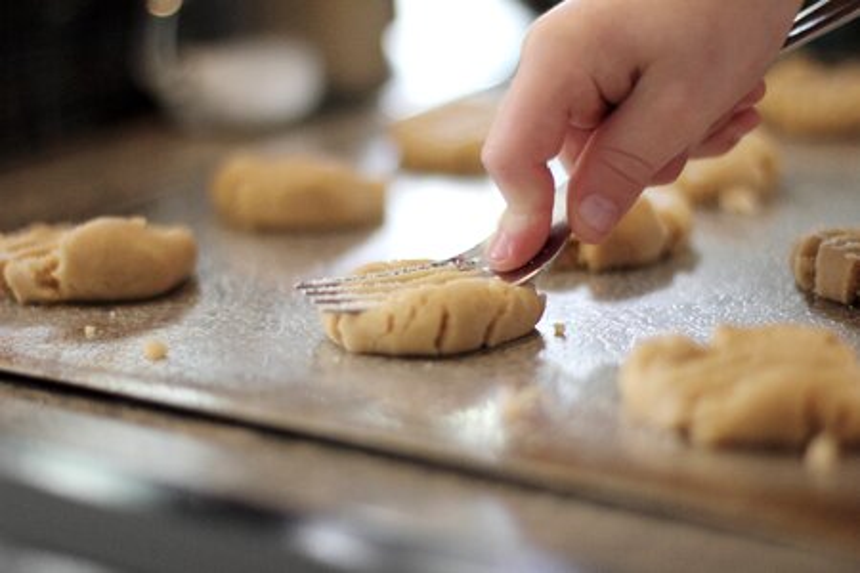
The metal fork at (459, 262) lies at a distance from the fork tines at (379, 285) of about 26 mm.
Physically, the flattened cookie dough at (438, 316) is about 54 mm in length.
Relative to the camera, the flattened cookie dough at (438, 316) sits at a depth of 477 mm.
